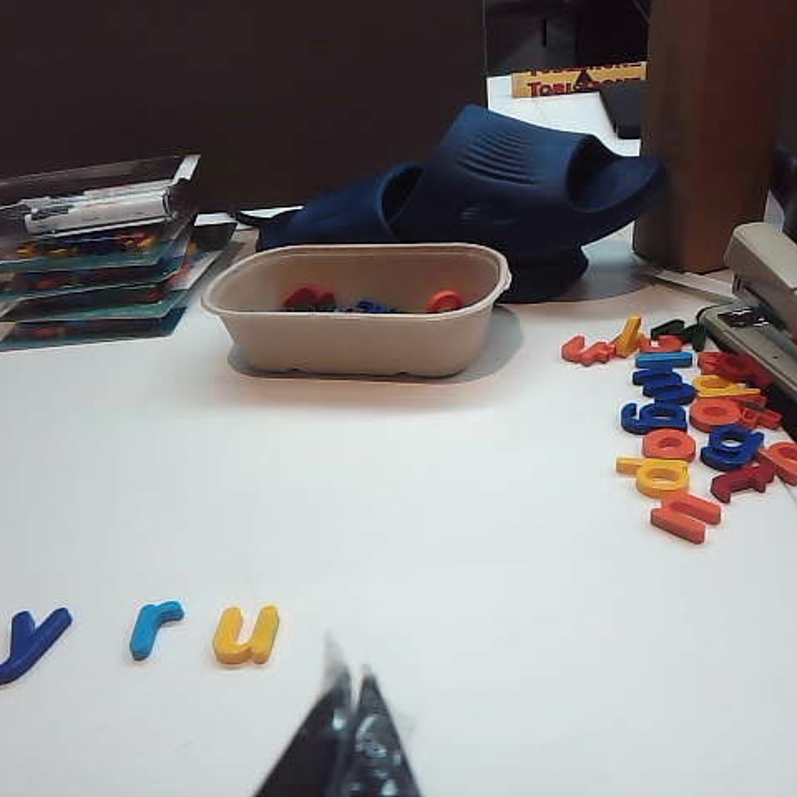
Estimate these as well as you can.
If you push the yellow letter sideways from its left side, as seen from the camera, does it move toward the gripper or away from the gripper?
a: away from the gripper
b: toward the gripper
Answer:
b
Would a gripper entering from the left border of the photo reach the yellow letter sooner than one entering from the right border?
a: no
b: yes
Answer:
b
